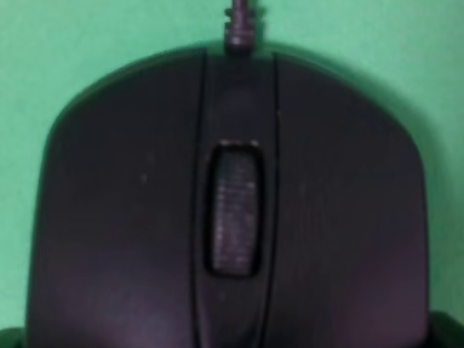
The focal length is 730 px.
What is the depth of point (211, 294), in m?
0.10
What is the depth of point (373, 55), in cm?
12.5
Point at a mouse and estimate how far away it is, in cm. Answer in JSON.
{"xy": [227, 301], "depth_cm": 10.2}
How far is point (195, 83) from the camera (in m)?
0.11
